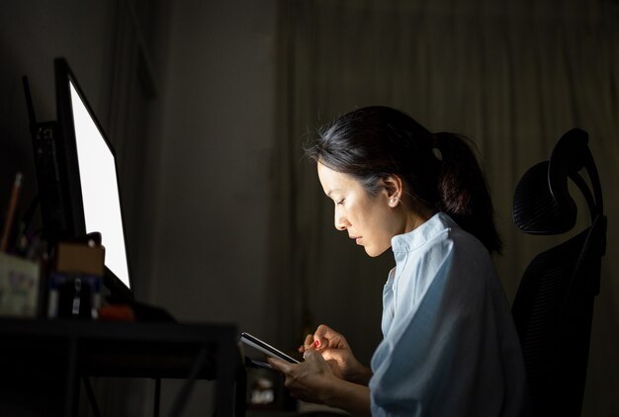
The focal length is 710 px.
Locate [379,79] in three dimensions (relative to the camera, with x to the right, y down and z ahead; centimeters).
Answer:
(32, -60, 326)

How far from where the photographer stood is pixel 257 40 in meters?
3.32

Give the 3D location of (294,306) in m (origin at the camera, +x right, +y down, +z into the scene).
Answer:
(-0.06, 0.41, 2.97)

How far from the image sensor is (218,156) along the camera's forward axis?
3.18m

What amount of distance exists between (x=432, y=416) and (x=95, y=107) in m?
1.33

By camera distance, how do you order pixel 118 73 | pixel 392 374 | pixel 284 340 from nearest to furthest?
pixel 392 374
pixel 118 73
pixel 284 340

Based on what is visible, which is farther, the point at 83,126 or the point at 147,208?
the point at 147,208

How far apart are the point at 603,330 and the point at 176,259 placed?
6.12 feet

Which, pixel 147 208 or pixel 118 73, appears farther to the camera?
pixel 147 208

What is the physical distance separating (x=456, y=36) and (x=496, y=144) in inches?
22.2

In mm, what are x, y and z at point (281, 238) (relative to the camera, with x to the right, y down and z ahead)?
(-120, 129, 3014)

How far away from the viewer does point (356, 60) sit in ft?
10.7

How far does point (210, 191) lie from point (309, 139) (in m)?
0.50

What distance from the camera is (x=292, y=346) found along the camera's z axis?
9.48ft

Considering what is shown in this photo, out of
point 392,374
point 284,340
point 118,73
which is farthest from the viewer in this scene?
point 284,340

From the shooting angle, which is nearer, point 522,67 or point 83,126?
point 83,126

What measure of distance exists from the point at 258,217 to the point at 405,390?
2.10 m

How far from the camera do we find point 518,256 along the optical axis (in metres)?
3.10

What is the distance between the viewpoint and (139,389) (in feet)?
9.46

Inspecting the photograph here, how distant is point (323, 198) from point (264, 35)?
33.8 inches

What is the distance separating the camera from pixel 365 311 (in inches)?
118

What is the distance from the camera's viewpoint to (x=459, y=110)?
325 centimetres

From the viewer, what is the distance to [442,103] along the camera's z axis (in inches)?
128
